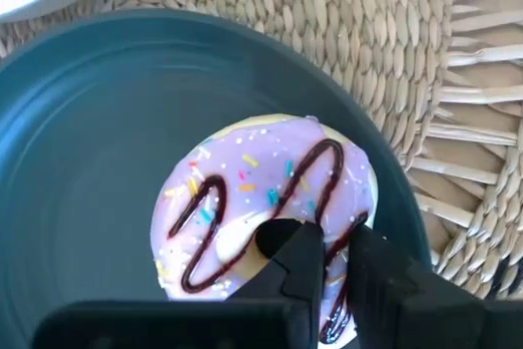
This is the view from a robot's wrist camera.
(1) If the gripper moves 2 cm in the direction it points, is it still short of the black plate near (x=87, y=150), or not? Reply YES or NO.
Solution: YES
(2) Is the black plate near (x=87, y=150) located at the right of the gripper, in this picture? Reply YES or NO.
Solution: NO
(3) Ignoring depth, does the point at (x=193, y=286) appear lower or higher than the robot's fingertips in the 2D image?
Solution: lower
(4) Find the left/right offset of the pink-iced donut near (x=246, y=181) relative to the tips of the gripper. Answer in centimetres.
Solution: left: 3.0 cm
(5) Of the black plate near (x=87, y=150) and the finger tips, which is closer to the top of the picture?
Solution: the black plate near (x=87, y=150)
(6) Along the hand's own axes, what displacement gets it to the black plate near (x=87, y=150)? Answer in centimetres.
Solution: left: 10.2 cm, up: 2.0 cm, forward: 3.5 cm
